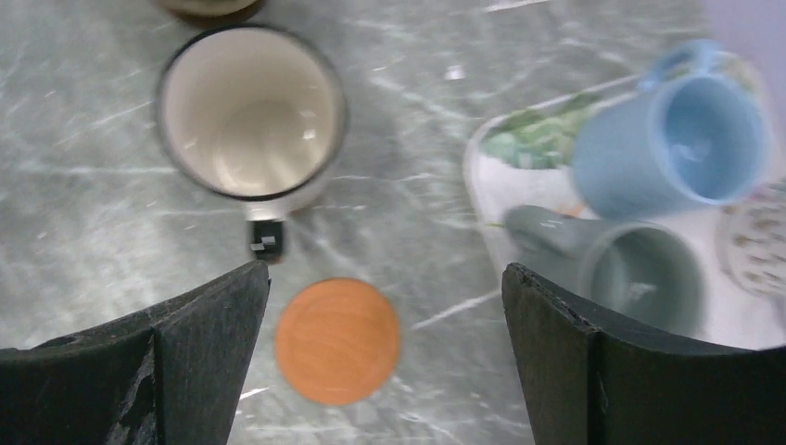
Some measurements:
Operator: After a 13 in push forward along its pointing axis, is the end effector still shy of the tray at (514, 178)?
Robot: no
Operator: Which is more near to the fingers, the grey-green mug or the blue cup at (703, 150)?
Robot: the grey-green mug
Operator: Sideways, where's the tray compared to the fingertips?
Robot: right 3.9 in
